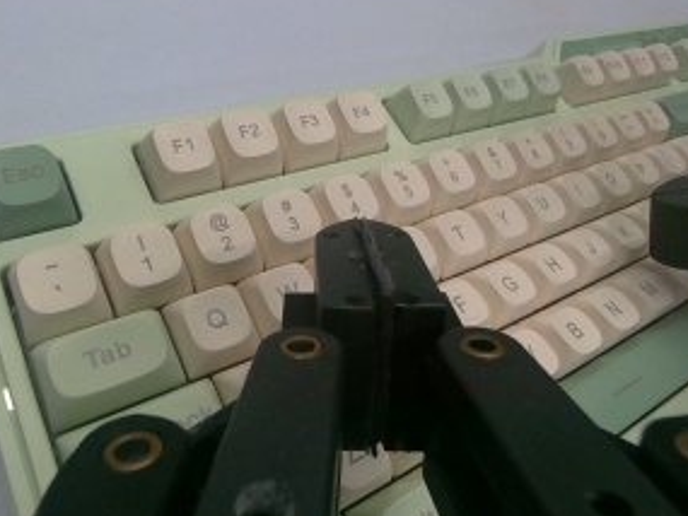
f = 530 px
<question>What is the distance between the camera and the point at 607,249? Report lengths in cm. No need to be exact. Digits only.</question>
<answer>17</answer>
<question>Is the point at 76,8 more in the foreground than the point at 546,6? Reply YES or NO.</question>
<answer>YES</answer>
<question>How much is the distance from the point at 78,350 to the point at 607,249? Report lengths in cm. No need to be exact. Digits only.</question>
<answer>15</answer>
